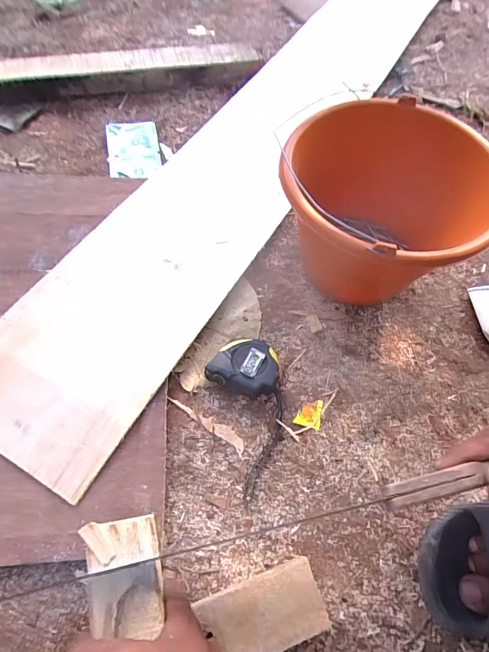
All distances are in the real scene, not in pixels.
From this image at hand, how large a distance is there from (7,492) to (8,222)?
1.170 ft

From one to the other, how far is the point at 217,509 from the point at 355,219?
0.44 metres

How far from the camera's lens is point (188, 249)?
51.9 centimetres

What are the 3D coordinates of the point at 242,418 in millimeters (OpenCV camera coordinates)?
(-2, 110, 445)

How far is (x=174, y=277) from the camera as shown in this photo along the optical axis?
1.649 feet

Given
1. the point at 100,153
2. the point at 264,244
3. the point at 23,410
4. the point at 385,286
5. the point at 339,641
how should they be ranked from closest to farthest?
the point at 339,641 < the point at 23,410 < the point at 385,286 < the point at 264,244 < the point at 100,153

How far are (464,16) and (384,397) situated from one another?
1.02m

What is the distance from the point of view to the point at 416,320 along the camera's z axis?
1.698 ft

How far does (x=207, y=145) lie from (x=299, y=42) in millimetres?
415

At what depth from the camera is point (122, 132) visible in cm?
63.0

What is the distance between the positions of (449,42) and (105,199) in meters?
0.87

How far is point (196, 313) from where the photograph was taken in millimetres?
480

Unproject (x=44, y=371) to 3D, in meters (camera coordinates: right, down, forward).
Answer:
(-0.229, 0.053, 0.427)

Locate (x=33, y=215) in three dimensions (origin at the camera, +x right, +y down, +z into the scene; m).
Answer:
(-0.299, -0.157, 0.529)

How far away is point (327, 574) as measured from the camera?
1.232ft

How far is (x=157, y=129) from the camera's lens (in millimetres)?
651

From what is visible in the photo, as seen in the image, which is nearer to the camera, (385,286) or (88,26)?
(385,286)

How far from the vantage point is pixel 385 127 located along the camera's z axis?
46.2 cm

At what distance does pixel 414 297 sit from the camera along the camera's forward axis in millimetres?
533

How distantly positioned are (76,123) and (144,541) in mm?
668

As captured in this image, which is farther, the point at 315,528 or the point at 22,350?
the point at 22,350

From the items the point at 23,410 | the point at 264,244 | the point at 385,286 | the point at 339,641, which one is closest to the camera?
the point at 339,641

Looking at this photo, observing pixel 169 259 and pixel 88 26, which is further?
pixel 88 26
